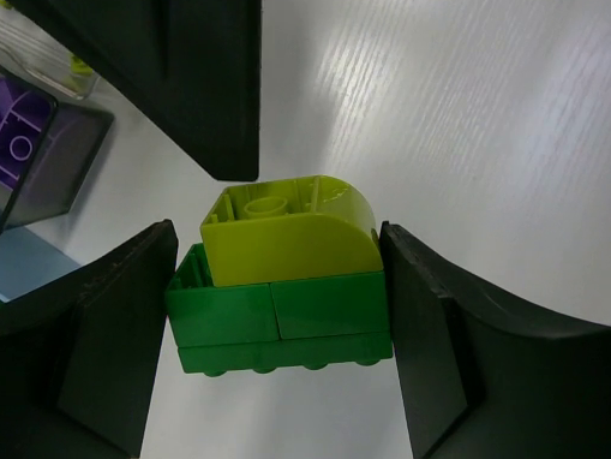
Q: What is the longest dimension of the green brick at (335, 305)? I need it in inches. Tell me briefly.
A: Probably 1.1 in.
